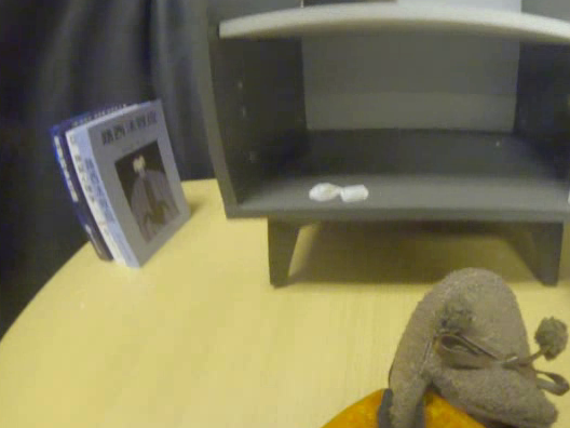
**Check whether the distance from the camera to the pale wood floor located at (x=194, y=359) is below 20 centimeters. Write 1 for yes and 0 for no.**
0

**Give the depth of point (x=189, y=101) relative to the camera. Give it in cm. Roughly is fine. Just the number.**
78

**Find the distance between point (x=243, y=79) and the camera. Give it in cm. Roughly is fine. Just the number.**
34

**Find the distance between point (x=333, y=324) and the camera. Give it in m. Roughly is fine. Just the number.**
0.34

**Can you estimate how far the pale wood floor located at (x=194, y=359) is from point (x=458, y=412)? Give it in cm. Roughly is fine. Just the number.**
29

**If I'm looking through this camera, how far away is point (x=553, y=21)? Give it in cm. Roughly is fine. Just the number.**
19

